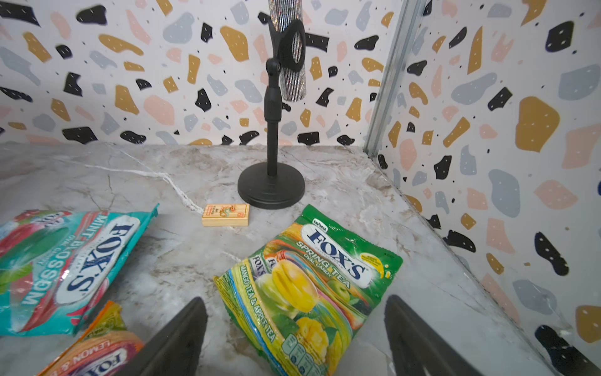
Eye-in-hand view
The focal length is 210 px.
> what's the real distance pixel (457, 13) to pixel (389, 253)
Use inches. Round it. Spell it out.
fifteen inches
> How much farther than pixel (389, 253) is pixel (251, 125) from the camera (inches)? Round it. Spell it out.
ten inches
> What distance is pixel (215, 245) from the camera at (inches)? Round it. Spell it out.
ten inches
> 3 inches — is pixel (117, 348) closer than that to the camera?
no
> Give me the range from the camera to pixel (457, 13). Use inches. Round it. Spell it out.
thirteen inches
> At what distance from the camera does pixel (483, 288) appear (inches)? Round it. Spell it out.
twelve inches
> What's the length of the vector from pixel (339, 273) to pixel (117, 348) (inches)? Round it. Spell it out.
eight inches
